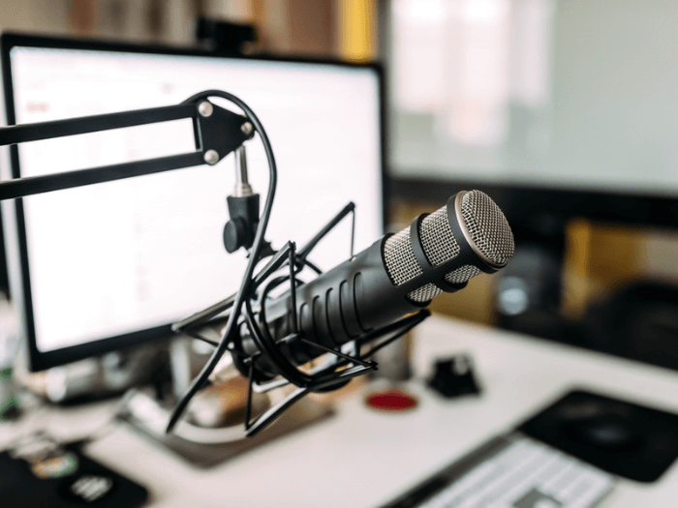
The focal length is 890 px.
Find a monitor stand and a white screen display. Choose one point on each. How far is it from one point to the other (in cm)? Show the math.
Monitor stand: pixel (211, 416), depth ~ 88.7 cm
White screen display: pixel (182, 210), depth ~ 87.9 cm
Offset across the image ~ 20.6 cm
Depth offset = 88.7 - 87.9 = 0.8 cm
Straight-line distance = sqrt(offset across the image**2 + depth offset**2) = sqrt(20.6**2 + 0.8**2) = 20.6 cm
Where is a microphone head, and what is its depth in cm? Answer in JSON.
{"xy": [448, 246], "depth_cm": 56.9}
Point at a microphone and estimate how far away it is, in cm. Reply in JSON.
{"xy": [379, 283], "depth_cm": 59.5}
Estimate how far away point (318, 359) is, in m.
0.66
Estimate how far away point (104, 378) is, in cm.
99.1
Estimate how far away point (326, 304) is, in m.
0.62
